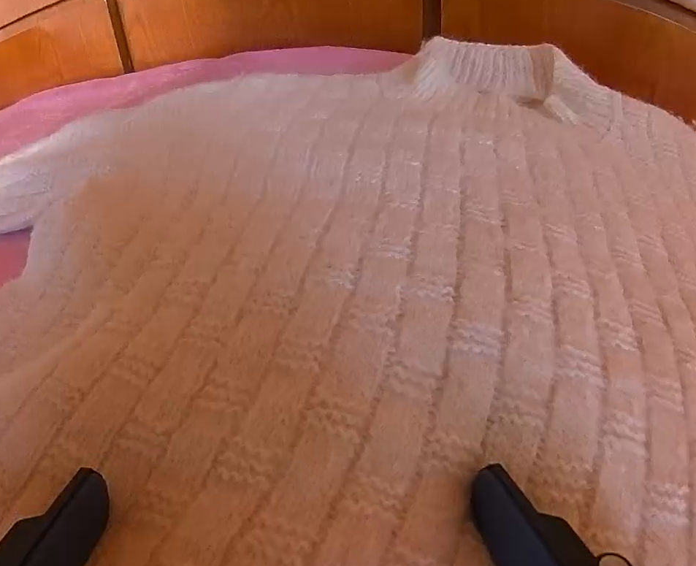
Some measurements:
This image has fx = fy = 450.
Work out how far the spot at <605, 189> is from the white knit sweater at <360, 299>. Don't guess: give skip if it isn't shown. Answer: 15.4cm
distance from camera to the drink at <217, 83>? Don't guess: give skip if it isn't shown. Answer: skip
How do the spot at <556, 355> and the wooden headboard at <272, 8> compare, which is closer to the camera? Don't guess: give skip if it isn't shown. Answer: the spot at <556, 355>
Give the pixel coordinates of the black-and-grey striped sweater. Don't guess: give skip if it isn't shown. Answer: skip
